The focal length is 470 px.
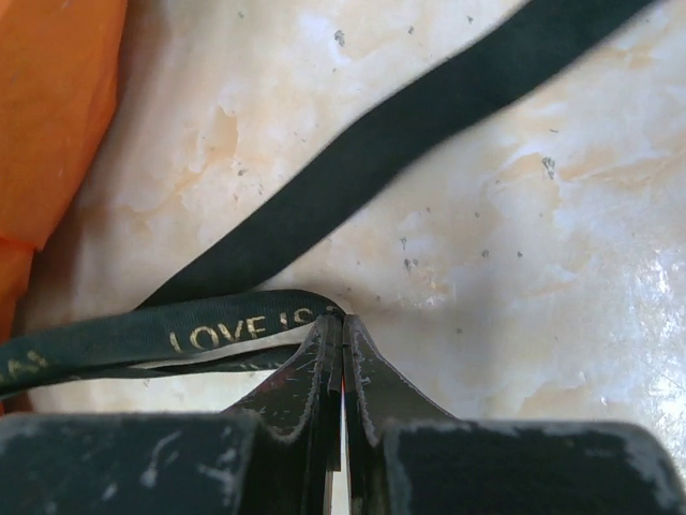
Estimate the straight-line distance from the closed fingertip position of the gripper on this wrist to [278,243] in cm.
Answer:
4.2

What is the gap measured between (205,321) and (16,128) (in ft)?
0.309

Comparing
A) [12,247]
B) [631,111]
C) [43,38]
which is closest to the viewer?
[631,111]

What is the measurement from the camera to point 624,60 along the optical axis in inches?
5.11

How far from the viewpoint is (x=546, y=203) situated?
13.7 centimetres

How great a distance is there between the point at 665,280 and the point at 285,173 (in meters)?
0.125

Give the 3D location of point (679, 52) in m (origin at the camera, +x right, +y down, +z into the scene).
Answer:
(0.093, -0.057, 0.125)

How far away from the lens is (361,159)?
0.522 ft

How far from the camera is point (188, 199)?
7.35 inches

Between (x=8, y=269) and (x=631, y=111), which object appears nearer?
(x=631, y=111)

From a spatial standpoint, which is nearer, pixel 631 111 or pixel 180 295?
pixel 631 111

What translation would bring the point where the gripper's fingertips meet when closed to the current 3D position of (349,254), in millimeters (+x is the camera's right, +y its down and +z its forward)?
(3, -22, 11)

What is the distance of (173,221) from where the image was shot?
0.621ft

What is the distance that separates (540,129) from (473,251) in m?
0.042

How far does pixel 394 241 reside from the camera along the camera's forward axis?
0.154 metres

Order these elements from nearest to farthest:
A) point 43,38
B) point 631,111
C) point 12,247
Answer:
point 631,111 → point 43,38 → point 12,247

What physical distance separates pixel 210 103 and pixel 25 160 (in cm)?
7.1

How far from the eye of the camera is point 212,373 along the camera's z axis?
181 millimetres

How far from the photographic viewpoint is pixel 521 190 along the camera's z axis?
5.49 inches

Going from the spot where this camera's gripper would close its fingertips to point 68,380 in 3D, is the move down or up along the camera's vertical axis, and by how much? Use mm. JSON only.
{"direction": "down", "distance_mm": 30}

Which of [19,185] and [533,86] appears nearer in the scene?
[533,86]

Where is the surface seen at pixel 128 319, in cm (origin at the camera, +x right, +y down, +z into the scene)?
(-8.3, 2.4, 17.9)

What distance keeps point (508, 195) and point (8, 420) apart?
0.134m

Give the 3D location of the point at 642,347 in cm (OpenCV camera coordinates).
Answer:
(8.4, 2.5, 12.6)

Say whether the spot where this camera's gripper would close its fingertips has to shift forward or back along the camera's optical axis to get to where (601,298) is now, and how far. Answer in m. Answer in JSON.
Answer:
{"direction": "back", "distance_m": 0.018}

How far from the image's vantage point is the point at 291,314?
16.2cm

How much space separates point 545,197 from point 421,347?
0.196 feet
